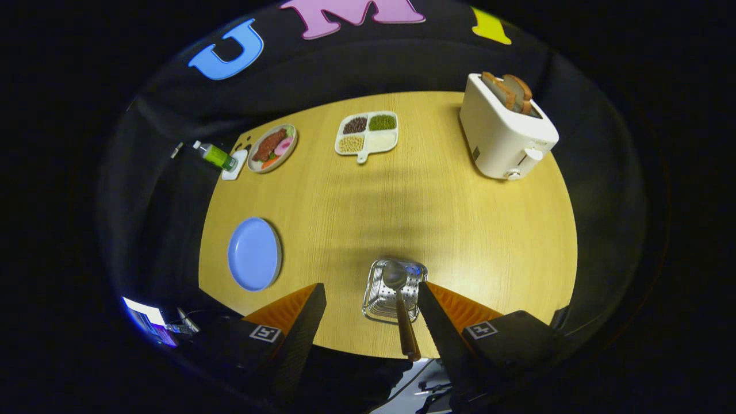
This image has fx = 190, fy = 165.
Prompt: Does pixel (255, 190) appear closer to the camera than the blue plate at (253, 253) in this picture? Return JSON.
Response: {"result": false}

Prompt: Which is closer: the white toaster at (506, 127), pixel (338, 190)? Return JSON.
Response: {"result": "white toaster at (506, 127)"}

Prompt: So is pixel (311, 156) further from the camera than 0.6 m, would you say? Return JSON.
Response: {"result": false}

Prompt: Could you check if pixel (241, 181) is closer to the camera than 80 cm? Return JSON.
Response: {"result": true}

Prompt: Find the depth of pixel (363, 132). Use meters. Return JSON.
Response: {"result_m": 0.432}

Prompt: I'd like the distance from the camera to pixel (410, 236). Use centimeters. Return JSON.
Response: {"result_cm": 33.3}

